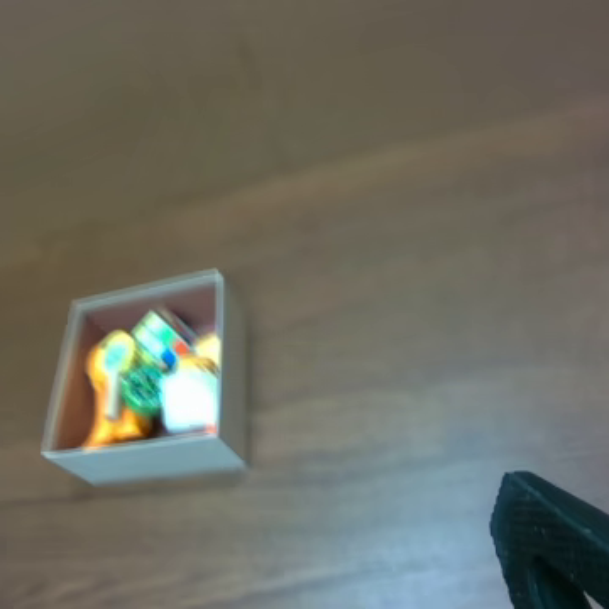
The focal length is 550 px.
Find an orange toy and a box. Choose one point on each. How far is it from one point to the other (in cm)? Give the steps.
Orange toy: pixel (119, 425), depth: about 58.6 cm
Box: pixel (193, 295), depth: about 63.8 cm
Gap across the image: about 15.9 cm
Depth gap = 63.8 - 58.6 = 5.2 cm
Total distance = sqrt(gap across the image^2 + depth gap^2) = sqrt(15.9^2 + 5.2^2) = 16.7 cm
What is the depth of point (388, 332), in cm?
59.6
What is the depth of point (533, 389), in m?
0.507
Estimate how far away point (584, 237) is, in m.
0.575
